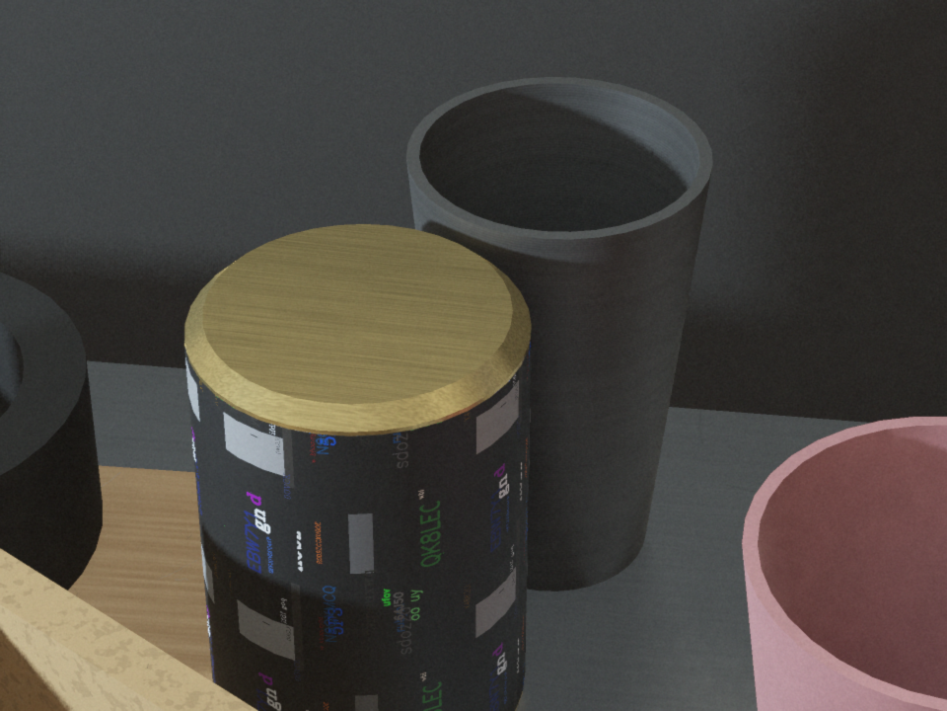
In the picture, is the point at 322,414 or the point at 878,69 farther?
the point at 878,69

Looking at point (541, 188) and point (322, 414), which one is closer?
point (322, 414)

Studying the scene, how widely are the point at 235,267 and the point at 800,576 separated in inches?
5.46

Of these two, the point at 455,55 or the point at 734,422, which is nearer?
the point at 734,422

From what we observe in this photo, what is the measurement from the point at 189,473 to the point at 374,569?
146mm

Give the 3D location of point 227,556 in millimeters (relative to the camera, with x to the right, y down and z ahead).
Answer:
(-53, 43, 538)

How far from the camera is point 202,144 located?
0.949m

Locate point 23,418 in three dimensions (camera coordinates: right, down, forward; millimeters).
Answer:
(-109, 15, 599)

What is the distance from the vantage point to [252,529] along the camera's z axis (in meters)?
0.526

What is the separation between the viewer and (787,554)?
1.685ft

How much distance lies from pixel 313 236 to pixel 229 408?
0.187 ft

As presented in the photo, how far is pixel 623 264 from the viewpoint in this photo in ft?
1.816

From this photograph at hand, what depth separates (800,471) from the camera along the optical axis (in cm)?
50.8

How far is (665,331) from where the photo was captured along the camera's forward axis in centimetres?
57.9

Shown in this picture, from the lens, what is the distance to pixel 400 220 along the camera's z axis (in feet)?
3.143

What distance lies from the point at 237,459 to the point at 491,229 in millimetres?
79

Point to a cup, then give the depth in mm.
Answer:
(578, 286), 555 mm

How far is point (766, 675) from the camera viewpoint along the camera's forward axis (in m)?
0.486
